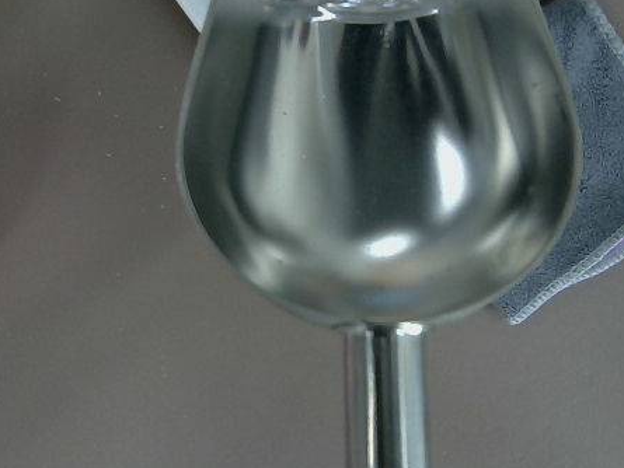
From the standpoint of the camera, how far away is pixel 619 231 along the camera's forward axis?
1.030ft

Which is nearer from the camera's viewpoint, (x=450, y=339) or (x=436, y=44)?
(x=436, y=44)

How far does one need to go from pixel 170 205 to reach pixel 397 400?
9.05 inches

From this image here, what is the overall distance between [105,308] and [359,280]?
240 millimetres

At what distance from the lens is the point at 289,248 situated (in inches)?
5.47

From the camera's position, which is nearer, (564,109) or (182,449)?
(564,109)

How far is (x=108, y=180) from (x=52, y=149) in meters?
0.031

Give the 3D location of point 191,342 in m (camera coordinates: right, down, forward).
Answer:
(-0.063, 0.057, 0.344)

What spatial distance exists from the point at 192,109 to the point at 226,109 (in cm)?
1.2

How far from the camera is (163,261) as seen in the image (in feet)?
1.097

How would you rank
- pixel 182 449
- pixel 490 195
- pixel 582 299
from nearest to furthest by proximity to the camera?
pixel 490 195
pixel 582 299
pixel 182 449

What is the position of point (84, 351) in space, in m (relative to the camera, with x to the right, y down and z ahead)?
(-0.119, 0.061, 0.346)

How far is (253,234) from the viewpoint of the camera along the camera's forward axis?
0.143 metres

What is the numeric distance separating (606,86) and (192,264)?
22.1 centimetres

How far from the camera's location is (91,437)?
0.356 metres

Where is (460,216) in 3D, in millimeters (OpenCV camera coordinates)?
(32, -4, 138)

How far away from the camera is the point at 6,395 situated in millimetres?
352

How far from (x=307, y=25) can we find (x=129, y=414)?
26.6 cm

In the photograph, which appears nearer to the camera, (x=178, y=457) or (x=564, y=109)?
(x=564, y=109)

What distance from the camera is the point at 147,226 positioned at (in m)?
0.331

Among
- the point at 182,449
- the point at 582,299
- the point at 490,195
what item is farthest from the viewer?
the point at 182,449

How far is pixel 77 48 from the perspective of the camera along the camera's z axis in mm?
313

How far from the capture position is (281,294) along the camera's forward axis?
141mm
